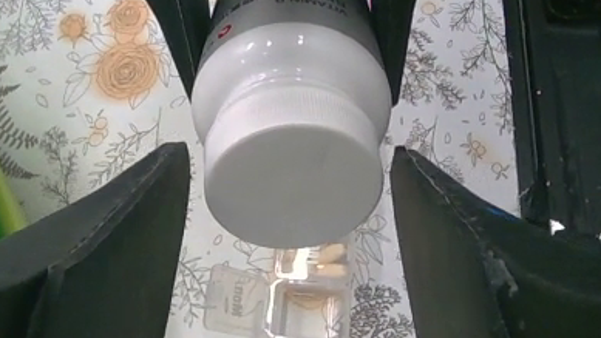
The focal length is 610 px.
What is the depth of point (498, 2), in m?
0.373
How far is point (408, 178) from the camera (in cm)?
13.1
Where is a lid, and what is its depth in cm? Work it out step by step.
Pixel: (292, 152)
Opposite edges: (206, 166), (382, 166)
Apparent size = 382 - 206 = 176 px
Physical size ≈ 3.7 cm
Depth = focal length × physical size / apparent size = 610 × 3.7 / 176 = 12.8 cm
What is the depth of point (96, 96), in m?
0.381
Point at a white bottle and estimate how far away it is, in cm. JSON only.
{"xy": [292, 104], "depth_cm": 12.5}
